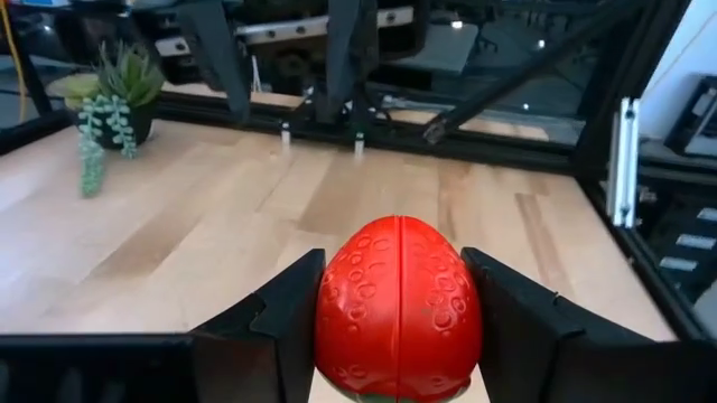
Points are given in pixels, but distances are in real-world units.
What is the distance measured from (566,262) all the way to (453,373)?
32.6 centimetres

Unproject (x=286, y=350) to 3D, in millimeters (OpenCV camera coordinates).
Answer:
(-14, 27, 67)

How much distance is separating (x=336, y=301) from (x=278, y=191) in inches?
13.67

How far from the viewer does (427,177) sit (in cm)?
46.5

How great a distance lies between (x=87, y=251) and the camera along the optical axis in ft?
1.029

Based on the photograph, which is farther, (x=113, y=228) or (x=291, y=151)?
(x=291, y=151)

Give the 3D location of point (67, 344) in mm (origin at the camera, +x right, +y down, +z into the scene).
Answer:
(-29, 14, 35)

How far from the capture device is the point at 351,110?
0.530 m

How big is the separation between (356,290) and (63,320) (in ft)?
0.925

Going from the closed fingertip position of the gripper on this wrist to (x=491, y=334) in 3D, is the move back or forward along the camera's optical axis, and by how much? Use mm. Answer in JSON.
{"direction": "back", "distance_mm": 26}

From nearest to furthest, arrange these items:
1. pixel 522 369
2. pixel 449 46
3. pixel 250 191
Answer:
pixel 522 369 < pixel 250 191 < pixel 449 46

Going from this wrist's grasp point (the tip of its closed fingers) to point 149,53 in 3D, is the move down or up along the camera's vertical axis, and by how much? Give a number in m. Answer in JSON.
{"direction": "up", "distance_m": 0.117}

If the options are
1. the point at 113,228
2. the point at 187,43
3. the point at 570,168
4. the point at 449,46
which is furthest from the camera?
the point at 449,46

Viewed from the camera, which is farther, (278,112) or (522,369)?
(278,112)

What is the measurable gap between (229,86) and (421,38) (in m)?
0.140

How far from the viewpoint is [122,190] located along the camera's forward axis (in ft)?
1.291

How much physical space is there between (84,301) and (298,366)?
27.7 cm

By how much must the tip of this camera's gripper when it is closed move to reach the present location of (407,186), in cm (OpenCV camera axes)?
(4.5, -4.2, 33.3)

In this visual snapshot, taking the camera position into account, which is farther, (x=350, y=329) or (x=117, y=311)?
(x=117, y=311)

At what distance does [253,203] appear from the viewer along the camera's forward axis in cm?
39.1

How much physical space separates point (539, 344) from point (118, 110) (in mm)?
500

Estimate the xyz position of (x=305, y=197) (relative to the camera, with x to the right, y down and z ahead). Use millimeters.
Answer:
(-63, -9, 406)

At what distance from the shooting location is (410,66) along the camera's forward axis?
74.6cm

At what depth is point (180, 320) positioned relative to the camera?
0.262 meters

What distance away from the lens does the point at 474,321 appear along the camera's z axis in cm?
8.0

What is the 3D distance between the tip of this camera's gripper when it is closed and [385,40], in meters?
0.198

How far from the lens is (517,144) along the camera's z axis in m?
0.522
